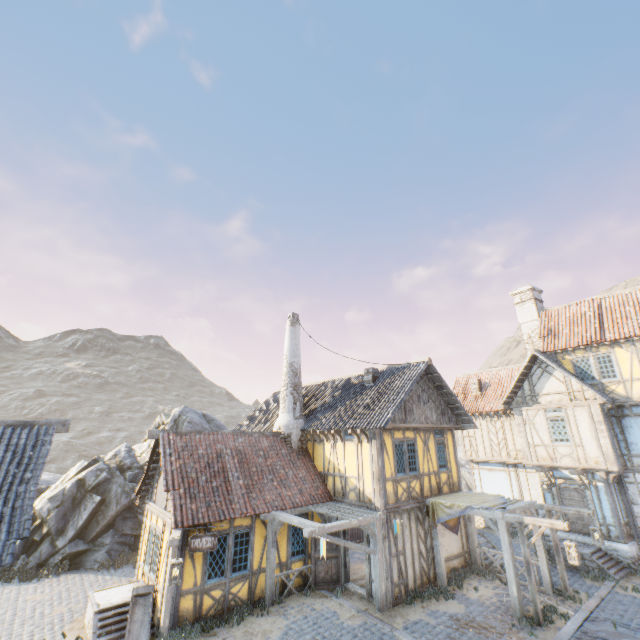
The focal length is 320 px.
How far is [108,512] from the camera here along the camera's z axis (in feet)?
52.5

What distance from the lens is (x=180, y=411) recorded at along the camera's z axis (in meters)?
20.5

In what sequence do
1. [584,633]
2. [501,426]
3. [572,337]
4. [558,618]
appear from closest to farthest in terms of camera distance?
[584,633] < [558,618] < [572,337] < [501,426]

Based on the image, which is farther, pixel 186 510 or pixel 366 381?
pixel 366 381

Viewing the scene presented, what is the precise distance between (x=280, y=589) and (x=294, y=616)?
1.44m

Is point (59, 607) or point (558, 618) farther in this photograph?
point (59, 607)

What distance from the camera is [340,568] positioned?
1265 centimetres

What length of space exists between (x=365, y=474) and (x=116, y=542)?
42.8 ft

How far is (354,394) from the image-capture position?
16.0 m

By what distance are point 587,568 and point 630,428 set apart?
21.8 ft

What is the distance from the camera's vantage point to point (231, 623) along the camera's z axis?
1018cm

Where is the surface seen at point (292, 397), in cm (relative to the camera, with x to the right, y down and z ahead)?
(-141, 397, 1641)

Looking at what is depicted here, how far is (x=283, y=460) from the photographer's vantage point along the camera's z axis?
1452 centimetres

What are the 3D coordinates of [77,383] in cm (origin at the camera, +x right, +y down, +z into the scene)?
(-5650, 1480, 7456)

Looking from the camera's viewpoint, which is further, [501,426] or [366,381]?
[501,426]

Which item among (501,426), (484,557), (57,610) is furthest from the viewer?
(501,426)

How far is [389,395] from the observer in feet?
45.4

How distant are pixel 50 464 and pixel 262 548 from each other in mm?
42620

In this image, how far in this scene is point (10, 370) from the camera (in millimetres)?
73312

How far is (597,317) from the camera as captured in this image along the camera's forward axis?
56.6 feet

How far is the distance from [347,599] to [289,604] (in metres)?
2.10

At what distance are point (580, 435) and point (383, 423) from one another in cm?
1146

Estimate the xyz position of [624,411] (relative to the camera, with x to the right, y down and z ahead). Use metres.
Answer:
(14.86, 4.47, 15.62)
